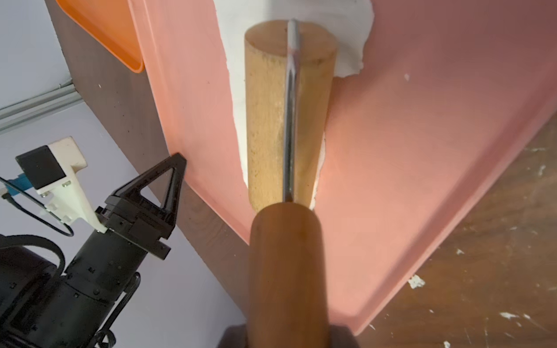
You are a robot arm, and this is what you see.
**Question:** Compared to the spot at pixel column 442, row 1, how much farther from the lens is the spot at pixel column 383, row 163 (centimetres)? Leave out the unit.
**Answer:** 5

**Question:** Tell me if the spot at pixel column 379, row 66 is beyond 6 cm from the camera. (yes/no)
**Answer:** Yes.

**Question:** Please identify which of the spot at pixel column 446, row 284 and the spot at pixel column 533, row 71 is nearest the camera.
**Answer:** spot at pixel column 533, row 71

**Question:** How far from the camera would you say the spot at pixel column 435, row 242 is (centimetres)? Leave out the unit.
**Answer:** 16

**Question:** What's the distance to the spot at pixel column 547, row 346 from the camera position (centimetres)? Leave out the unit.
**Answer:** 15

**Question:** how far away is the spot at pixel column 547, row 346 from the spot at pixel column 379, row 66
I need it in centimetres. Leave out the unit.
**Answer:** 15

